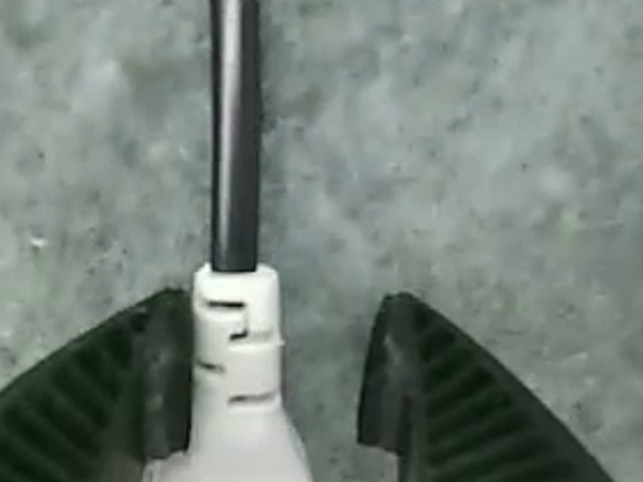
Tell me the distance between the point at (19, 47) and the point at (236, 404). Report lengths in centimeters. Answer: 4.5 centimeters
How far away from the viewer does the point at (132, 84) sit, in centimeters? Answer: 11.2 centimeters
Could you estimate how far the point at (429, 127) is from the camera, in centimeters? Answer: 11.8 centimeters
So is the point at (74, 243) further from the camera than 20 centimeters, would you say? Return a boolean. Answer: false
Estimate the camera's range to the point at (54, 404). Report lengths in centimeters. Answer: 10.3 centimeters
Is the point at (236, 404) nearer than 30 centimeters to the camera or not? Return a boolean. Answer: true
